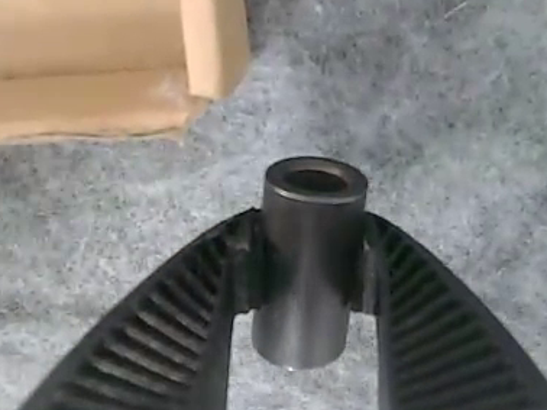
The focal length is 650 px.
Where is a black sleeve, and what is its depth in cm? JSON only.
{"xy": [307, 294], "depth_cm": 11.8}
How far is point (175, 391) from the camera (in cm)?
8.5
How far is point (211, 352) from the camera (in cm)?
9.4
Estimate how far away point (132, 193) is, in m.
0.15
